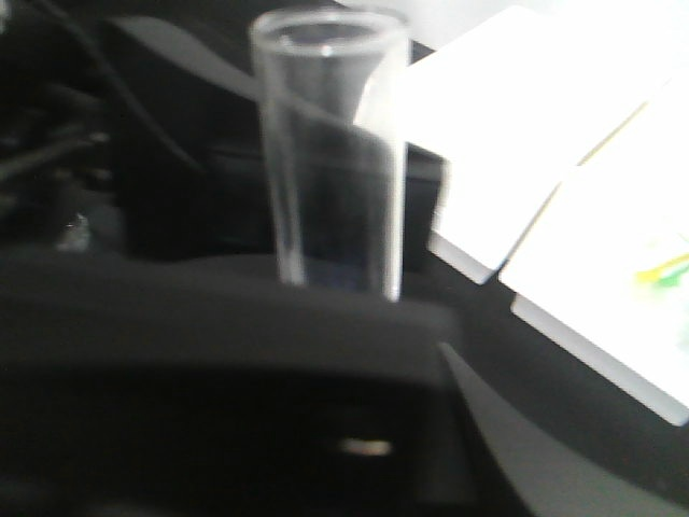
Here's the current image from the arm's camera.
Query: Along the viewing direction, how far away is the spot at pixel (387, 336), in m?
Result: 0.060 m.
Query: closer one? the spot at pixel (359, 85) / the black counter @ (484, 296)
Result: The spot at pixel (359, 85).
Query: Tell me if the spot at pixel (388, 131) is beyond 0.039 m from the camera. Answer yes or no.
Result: Yes.
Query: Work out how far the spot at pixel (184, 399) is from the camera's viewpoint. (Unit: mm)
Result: 55 mm.
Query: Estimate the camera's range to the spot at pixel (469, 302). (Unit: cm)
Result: 43.4 cm.
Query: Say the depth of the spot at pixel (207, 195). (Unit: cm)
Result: 14.6 cm.
